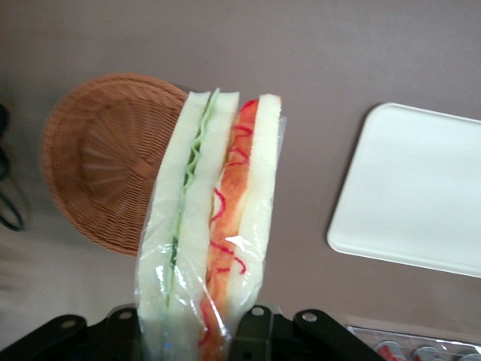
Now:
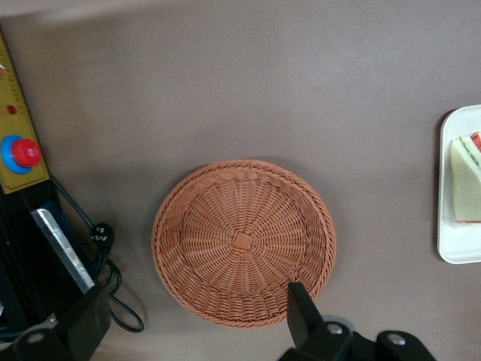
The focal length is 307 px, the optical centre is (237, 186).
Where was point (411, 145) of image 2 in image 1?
[335, 125]
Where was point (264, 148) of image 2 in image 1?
[190, 79]
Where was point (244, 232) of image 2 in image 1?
[146, 159]
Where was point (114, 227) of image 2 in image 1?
[12, 112]
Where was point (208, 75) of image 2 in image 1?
out of view
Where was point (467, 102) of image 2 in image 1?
[399, 100]
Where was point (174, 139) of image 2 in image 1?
[97, 35]
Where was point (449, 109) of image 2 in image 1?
[380, 100]
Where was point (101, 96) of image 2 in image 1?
out of view
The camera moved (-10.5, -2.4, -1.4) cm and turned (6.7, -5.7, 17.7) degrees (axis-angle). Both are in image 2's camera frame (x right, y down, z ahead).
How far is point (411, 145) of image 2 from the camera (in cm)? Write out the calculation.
In image 1: (335, 125)
Lens distortion: small
Without the rotation = (335, 125) rotated by (-6.7, 5.7, -17.7) degrees = (348, 128)
Shift in x = 348 - 411 = -63 px
Pixels from centre = 348 - 237 = 111 px
Depth = (focal length * move right - pixels from centre * move ahead) / shift = (307 * (-10.5) - 111 * (-1.4)) / (-63) = (-3223.5 - (-155.4)) / (-63) = -3068.1 / (-63) = 48.7 cm
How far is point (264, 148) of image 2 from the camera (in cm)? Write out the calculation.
In image 1: (190, 79)
Lens distortion: small
Without the rotation = (190, 79) rotated by (-6.7, 5.7, -17.7) degrees = (198, 132)
Shift in x = 198 - 264 = -66 px
Pixels from centre = 198 - 237 = -39 px
Depth = (focal length * move right - pixels from centre * move ahead) / shift = (307 * (-10.5) - (-39) * (-1.4)) / (-66) = (-3223.5 - 54.6) / (-66) = -3278.1 / (-66) = 49.7 cm
